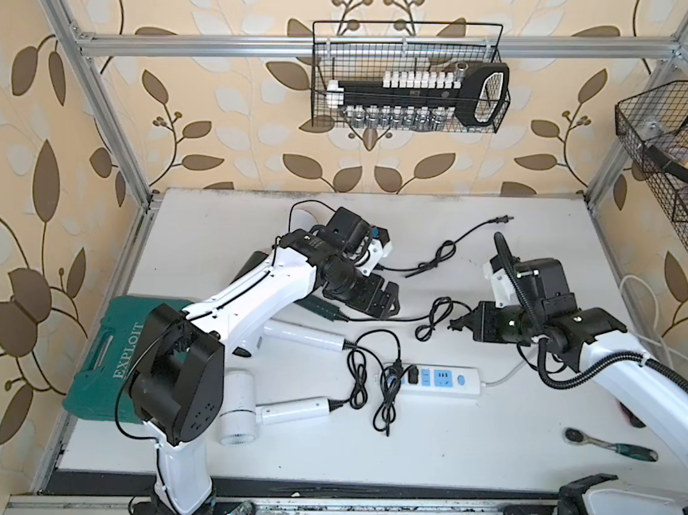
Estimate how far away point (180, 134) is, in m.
1.13
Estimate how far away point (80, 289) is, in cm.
100.4
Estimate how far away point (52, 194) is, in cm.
92.3
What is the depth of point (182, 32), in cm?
94.3
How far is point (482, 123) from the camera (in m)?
0.90
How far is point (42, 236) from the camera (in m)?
0.88
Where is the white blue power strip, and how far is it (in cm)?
(446, 380), 88.7 cm
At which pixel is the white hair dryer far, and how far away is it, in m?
(447, 250), 1.112 m
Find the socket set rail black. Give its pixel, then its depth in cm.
(475, 92), 85.2 cm
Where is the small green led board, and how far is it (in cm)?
(242, 511), 76.0 cm
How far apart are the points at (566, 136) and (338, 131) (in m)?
0.54
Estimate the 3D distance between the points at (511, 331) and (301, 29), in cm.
68.3
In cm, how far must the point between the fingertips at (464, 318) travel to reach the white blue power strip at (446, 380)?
12.8
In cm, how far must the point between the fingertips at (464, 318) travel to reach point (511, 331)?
14.0
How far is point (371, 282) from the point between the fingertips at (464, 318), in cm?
20.5
